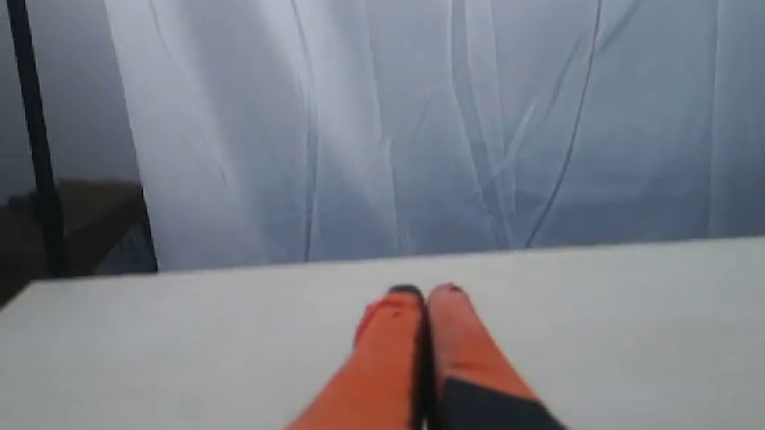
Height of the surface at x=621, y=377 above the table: 0.0 in
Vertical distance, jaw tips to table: 9.9 in
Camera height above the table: 12.5 in
